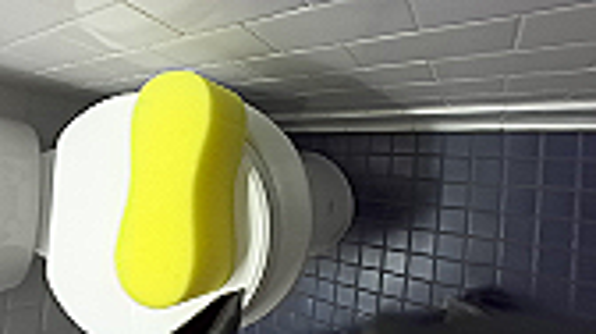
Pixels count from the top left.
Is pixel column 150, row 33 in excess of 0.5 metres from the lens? No.
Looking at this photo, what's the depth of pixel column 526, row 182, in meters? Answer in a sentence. Pixel column 526, row 182 appears at a camera distance of 0.571 metres.
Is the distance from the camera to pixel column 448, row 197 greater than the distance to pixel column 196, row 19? Yes.
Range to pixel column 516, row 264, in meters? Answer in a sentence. From the lens, pixel column 516, row 264 is about 0.568 metres away.
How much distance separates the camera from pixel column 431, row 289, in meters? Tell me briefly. The camera depth at pixel column 431, row 289 is 0.638 metres.
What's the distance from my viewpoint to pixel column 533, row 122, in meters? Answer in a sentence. The camera is separated from pixel column 533, row 122 by 0.561 metres.
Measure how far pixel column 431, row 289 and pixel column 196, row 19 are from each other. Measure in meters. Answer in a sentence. Pixel column 431, row 289 and pixel column 196, row 19 sit about 0.644 metres from each other.
